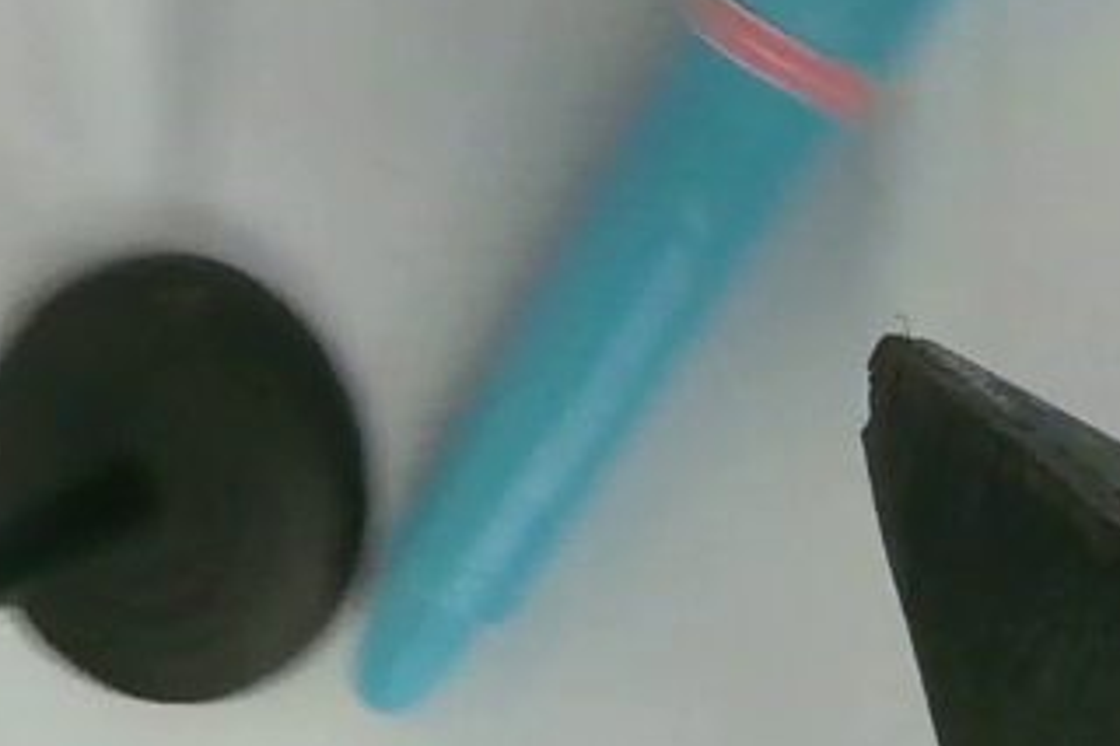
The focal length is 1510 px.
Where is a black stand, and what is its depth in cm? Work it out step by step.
Position in the image: (176, 516)
Edges: (144, 700), (209, 260)
Size in the image = √((209 − 144)² + (700 − 260)²) = 445 px
Physical size ≈ 11.1 cm
Distance from the camera = focal length × physical size ÷ size in the image = 1510 × 11.1 ÷ 445 = 37.7 cm
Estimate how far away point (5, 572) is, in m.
0.34
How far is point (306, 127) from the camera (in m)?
0.35
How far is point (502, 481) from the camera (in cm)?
31.2
